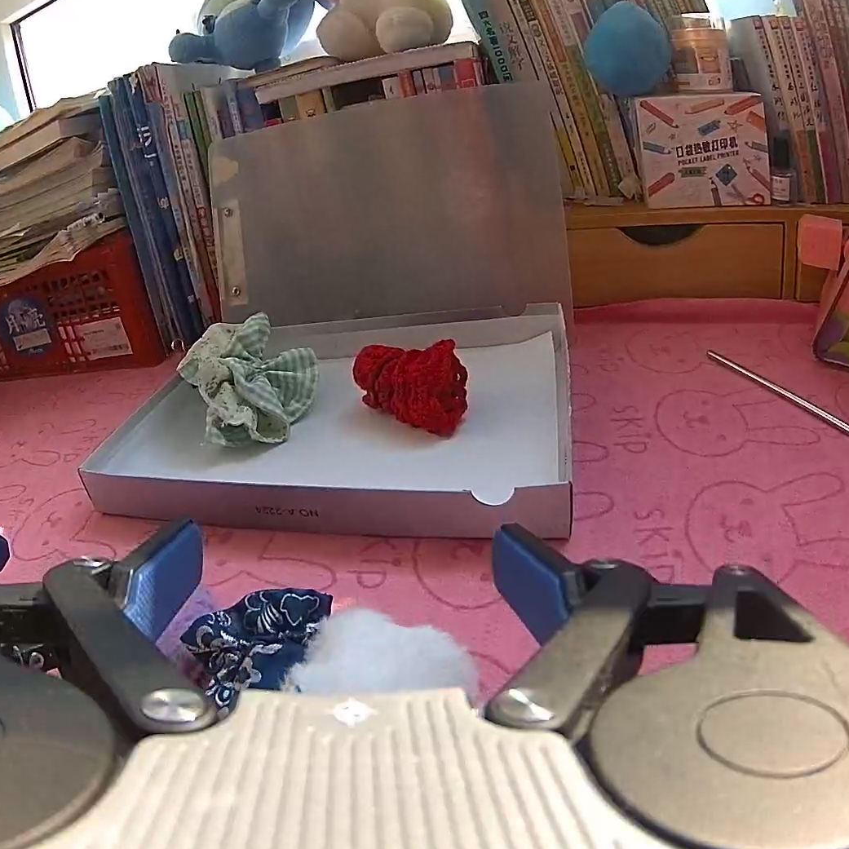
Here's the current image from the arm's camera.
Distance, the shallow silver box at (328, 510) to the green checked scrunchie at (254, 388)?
133 mm.

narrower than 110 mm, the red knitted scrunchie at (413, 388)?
Yes.

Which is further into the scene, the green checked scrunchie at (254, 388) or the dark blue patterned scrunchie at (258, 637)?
The green checked scrunchie.

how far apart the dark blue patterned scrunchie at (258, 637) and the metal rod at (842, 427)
346 mm.

